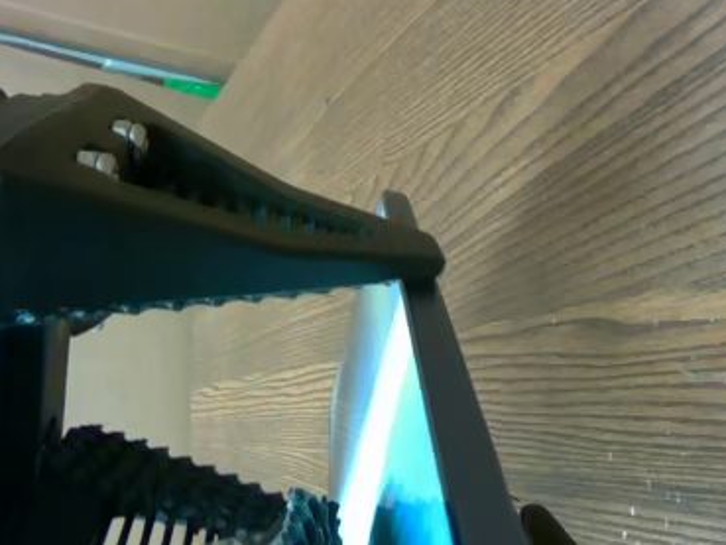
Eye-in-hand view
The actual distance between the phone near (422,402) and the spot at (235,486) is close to 9.9 centimeters.
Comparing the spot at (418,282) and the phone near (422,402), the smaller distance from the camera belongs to the phone near (422,402).
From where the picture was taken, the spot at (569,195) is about 28.4 centimeters away.
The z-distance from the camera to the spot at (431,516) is 7.1 centimeters.
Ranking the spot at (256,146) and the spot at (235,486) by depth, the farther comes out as the spot at (256,146).
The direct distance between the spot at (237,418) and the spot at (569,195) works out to 49.7 centimeters.
